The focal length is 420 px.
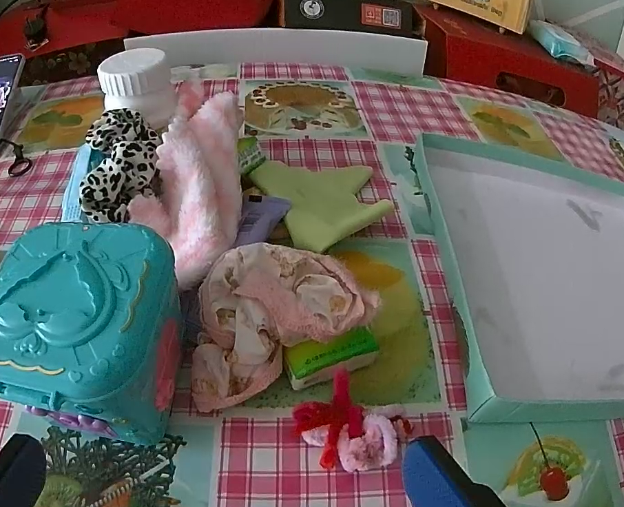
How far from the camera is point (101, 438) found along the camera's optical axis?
7.13 inches

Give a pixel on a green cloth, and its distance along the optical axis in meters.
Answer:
(320, 202), 0.279 meters

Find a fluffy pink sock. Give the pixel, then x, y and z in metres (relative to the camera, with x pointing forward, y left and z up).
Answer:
(203,182), at (0.230, 0.059, 0.041)

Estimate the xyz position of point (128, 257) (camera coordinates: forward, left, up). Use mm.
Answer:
(153, 71, 0)

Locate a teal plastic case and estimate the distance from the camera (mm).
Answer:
[76,319], 128 mm

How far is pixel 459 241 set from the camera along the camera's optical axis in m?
0.295

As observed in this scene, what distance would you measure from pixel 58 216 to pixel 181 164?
0.134 meters

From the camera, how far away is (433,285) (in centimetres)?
26.7

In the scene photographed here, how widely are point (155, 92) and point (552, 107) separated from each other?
0.532 metres

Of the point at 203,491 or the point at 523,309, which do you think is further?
the point at 523,309

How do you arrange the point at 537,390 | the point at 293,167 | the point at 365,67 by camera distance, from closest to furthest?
the point at 537,390 < the point at 293,167 < the point at 365,67

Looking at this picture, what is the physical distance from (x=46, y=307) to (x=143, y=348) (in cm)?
4.1

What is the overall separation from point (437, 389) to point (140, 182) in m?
0.206

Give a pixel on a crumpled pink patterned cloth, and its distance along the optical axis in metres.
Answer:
(279, 299), 0.191 metres

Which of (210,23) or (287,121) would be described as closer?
(287,121)

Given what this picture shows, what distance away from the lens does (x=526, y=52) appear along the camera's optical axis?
22.87 inches

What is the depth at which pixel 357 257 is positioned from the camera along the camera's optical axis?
10.84 inches

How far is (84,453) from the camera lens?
17.3 centimetres

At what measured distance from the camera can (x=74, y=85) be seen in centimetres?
43.7

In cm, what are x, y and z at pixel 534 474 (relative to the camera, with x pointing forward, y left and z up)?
(18.6, -12.9, -11.1)

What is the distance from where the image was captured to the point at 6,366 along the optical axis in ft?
0.385

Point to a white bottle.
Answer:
(134,82)

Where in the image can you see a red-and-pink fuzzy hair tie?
(351,430)
